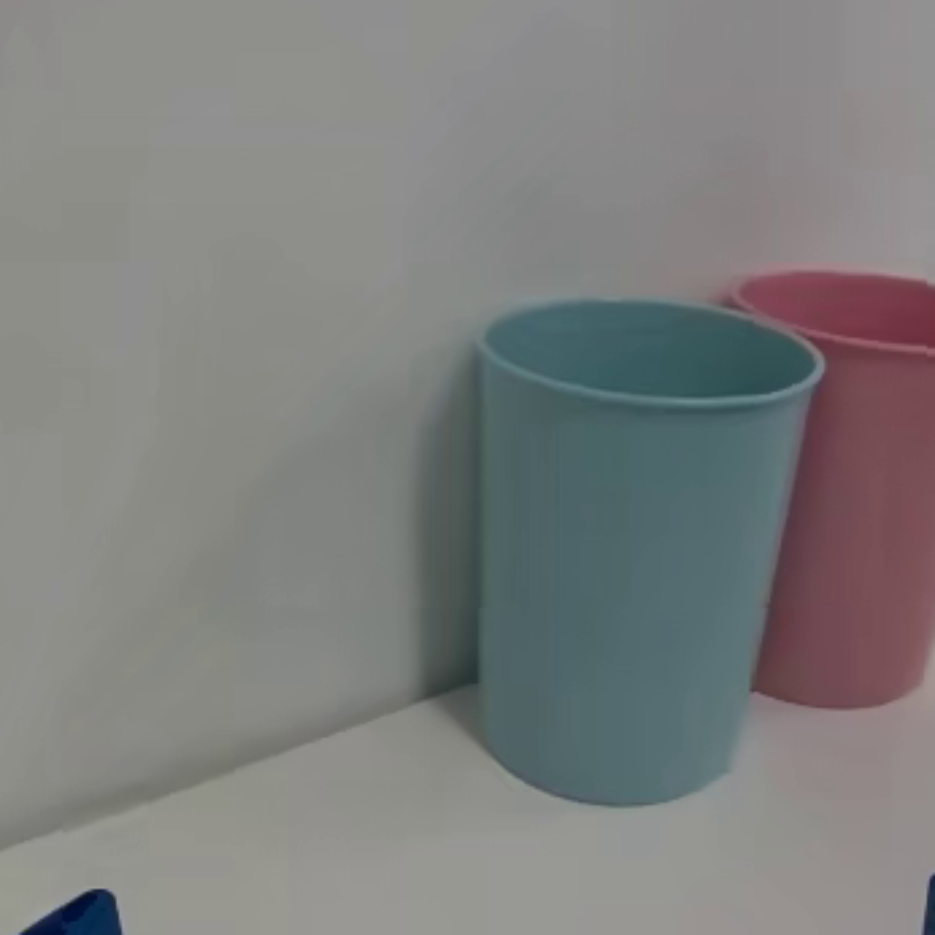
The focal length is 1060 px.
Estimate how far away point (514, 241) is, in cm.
53.1
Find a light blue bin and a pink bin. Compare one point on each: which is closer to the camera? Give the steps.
Light blue bin: at (633, 503), depth ~ 46.1 cm
Pink bin: at (909, 406), depth ~ 53.8 cm
Depths: 46.1 < 53.8
Closer: light blue bin
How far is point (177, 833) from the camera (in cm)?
51.8
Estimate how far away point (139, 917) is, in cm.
47.2
